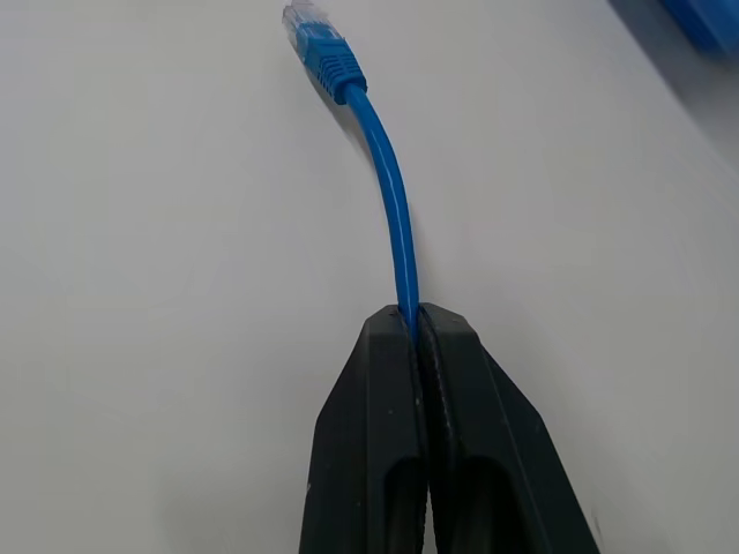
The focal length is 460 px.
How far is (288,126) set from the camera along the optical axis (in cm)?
13.1

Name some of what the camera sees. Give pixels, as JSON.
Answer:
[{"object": "short thin blue cable", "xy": [387, 196]}]

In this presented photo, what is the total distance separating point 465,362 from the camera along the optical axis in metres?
0.071

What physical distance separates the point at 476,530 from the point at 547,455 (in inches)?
0.56

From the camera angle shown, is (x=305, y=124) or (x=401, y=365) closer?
(x=401, y=365)

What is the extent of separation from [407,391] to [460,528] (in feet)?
0.065

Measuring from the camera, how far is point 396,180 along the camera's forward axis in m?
0.101

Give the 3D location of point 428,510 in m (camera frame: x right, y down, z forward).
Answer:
(0.013, 0.045, 0.088)

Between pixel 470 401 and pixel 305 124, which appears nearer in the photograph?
pixel 470 401

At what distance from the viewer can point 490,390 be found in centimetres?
6.7

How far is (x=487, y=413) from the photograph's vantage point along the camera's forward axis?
0.210ft

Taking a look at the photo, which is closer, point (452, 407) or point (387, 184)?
point (452, 407)

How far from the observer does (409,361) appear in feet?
0.239

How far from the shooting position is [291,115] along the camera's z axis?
0.132 metres

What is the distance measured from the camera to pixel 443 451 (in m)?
0.063

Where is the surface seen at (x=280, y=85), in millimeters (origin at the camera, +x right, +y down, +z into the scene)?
(-25, -57, 135)
